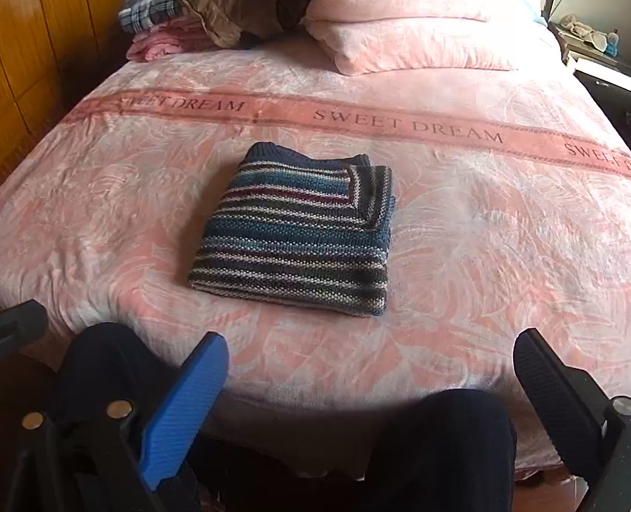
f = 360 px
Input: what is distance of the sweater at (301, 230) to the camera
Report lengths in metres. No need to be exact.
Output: 0.47
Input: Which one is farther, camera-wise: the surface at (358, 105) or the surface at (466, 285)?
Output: surface at (358, 105)
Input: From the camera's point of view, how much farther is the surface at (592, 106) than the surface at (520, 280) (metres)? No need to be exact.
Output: 0.37
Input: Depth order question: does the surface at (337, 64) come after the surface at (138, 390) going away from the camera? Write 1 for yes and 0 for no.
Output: 1
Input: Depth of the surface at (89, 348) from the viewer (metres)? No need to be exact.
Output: 0.36
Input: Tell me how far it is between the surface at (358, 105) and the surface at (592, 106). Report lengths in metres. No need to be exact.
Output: 0.82
